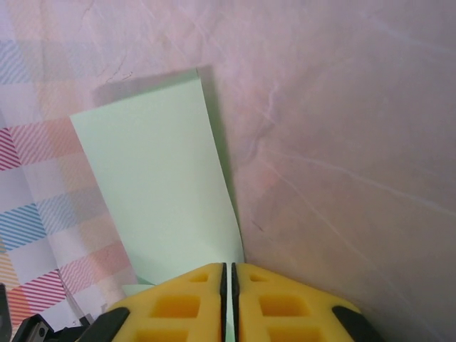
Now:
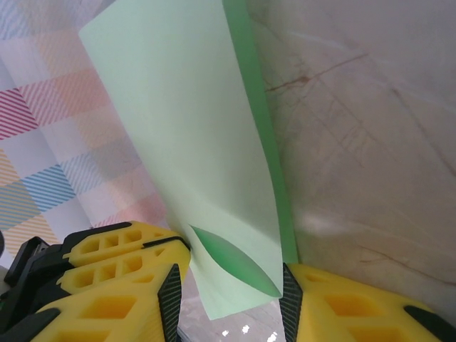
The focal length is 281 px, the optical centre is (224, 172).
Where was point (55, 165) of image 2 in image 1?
[30, 204]
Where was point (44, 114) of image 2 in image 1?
[31, 162]
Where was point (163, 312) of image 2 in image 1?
on the gripper
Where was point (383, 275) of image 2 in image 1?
out of view
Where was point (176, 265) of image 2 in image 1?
on the gripper
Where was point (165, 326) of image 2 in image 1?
on the gripper
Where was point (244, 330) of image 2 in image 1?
out of view
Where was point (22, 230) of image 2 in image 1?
out of view
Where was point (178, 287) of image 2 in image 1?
on the gripper
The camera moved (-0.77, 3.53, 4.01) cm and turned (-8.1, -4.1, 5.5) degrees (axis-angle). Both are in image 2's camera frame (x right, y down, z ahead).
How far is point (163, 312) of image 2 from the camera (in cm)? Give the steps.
Same point in image 1: it moves with the camera, so can't triangulate
Depth ≈ 7.4 cm
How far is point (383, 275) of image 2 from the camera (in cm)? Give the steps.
Same point in image 1: out of view, so can't triangulate
Depth ≈ 7.0 cm
